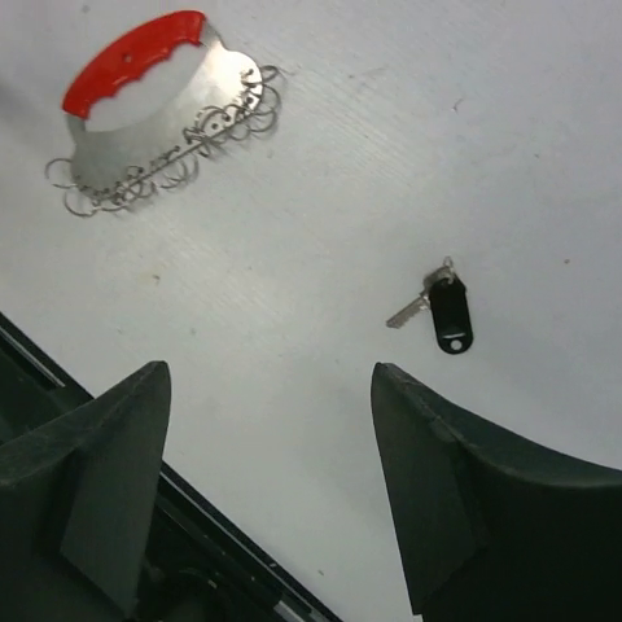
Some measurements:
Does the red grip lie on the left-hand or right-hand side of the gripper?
left
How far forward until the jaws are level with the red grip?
0.266 metres
